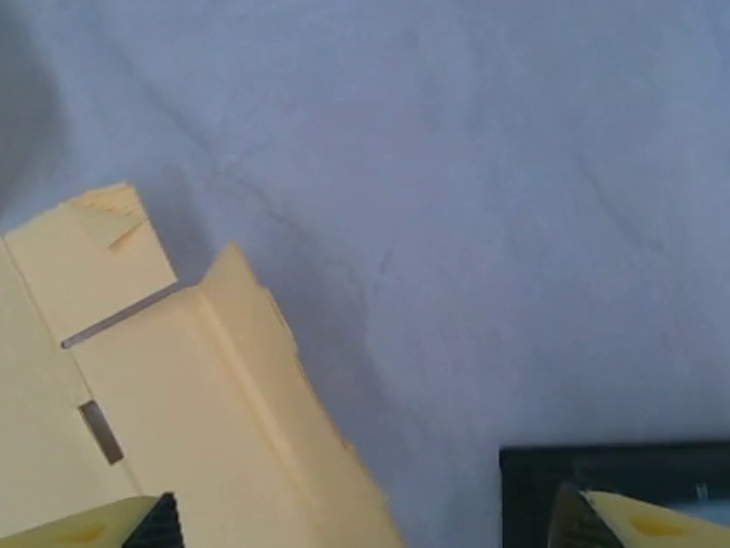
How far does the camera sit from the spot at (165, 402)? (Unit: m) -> 0.219
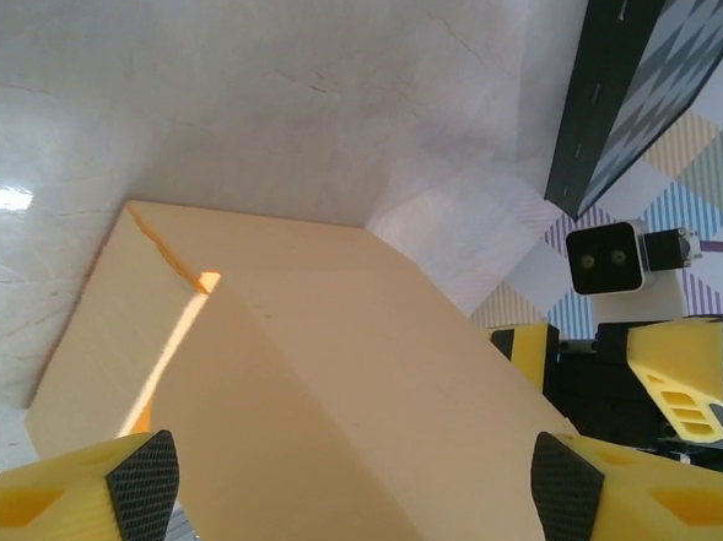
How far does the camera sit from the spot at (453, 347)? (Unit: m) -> 0.198
